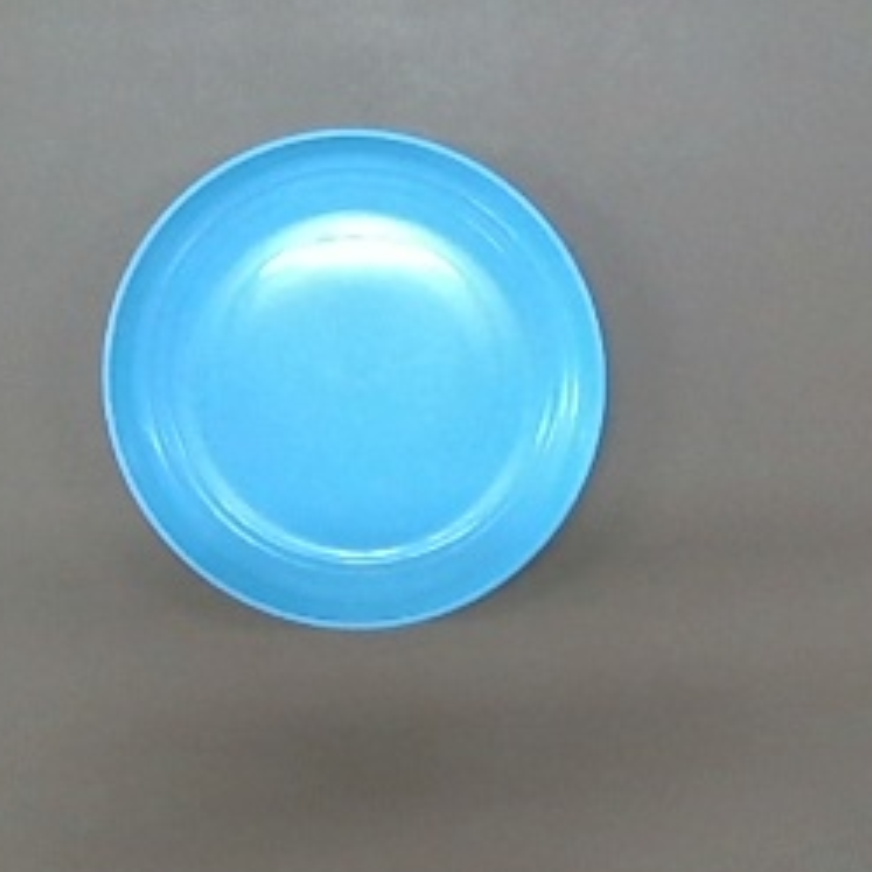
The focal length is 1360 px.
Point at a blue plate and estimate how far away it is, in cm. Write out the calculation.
Position in the image: (355, 362)
Endpoints: (106, 379), (604, 379)
Apparent size = 604 - 106 = 498 px
Real size ≈ 19.7 cm
Depth = focal length · real size / apparent size = 1360 · 19.7 / 498 = 53.8 cm
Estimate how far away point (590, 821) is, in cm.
59.5
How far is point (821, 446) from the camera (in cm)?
56.8
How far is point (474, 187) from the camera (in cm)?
53.0
